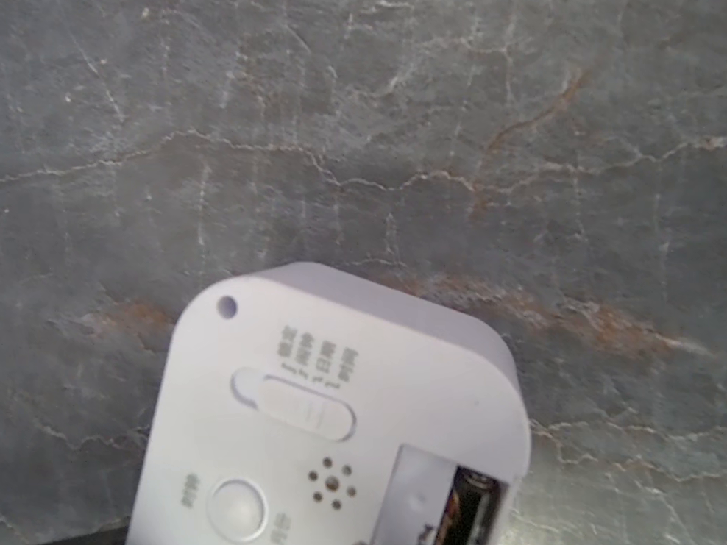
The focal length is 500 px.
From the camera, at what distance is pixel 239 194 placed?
148mm

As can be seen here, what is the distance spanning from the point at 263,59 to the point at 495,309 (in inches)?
3.64

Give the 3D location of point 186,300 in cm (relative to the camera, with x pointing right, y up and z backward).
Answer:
(-5.3, -0.8, -15.3)

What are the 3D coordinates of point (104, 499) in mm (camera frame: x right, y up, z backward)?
(-84, -69, -162)

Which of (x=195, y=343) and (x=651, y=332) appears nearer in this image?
(x=195, y=343)

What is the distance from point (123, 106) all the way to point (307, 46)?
0.058 metres

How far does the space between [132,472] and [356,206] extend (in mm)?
107

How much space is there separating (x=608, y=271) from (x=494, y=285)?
0.029 meters

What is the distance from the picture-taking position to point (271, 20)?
0.471 ft

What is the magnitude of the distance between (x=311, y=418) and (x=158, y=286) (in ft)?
0.270

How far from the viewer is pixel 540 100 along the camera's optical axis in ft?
0.427

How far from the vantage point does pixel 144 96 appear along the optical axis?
5.99 inches

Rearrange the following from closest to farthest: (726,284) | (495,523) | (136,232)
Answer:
(495,523)
(726,284)
(136,232)

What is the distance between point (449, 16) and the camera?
13.4 cm

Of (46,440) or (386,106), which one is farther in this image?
(46,440)

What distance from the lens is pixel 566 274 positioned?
13.1 centimetres

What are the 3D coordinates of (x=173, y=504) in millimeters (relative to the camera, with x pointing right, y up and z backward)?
(-39, -45, -102)

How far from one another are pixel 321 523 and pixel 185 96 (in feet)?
0.383

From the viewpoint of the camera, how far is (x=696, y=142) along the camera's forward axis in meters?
0.123

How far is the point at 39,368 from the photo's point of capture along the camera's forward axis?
16.4cm

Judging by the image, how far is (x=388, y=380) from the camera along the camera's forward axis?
9.2 centimetres

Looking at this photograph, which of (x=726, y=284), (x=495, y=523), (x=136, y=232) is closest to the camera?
(x=495, y=523)

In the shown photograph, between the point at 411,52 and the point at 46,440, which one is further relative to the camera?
the point at 46,440
